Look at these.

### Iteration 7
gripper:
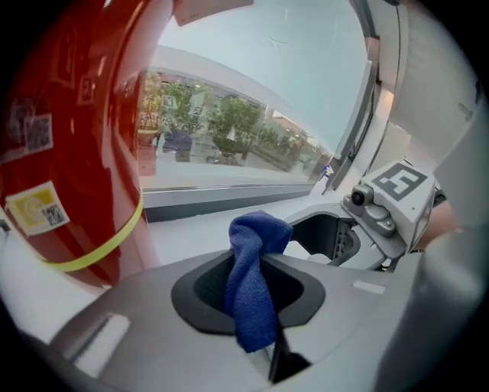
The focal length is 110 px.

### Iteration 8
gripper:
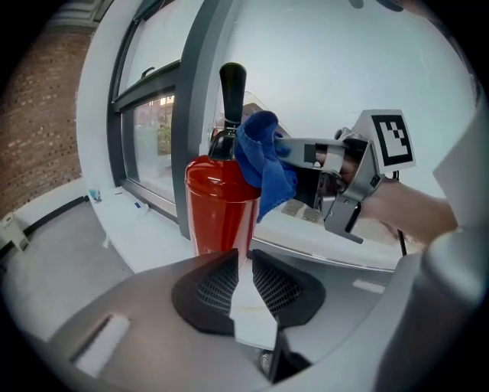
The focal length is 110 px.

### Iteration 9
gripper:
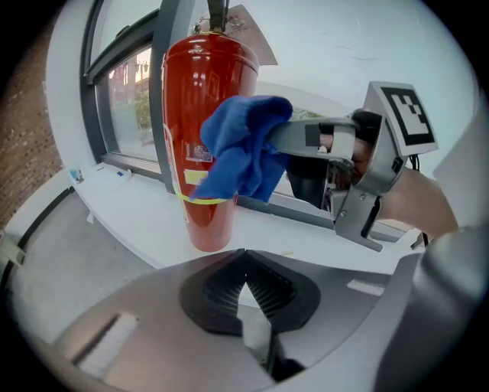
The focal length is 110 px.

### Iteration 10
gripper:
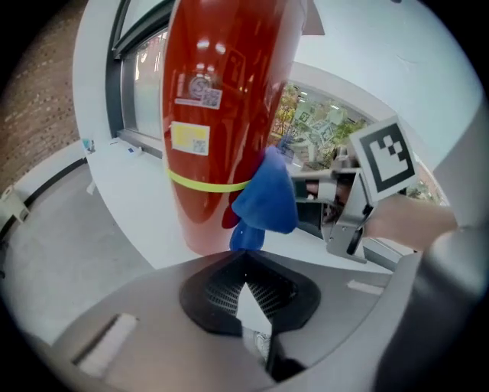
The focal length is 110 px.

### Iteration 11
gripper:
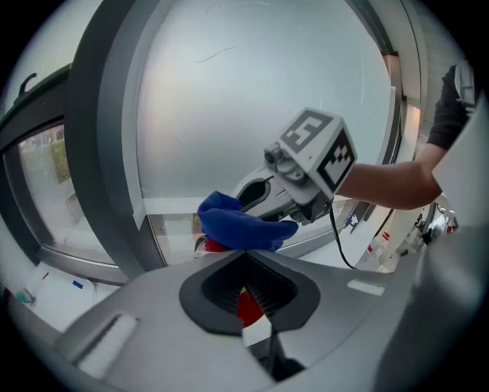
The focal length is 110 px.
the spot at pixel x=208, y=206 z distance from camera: 5.0 inches
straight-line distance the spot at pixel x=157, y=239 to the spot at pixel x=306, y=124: 18.9 inches
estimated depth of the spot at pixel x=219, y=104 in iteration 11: 8.1 inches
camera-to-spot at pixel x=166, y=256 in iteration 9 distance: 10.5 inches
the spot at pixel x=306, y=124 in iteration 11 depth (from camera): 3.9 inches
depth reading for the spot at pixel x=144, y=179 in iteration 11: 8.7 inches
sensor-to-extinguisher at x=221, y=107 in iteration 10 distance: 2.5 inches
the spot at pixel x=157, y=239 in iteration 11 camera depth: 12.8 inches
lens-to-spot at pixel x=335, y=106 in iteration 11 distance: 11.6 inches
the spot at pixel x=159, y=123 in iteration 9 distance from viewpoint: 10.4 inches
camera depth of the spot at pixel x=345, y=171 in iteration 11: 3.9 inches
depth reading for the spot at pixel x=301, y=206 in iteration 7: 26.2 inches
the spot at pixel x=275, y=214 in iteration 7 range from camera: 19.9 inches
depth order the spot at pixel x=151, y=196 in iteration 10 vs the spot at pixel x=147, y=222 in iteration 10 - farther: the spot at pixel x=151, y=196 in iteration 10
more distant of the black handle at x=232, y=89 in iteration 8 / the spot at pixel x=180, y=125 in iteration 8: the spot at pixel x=180, y=125 in iteration 8
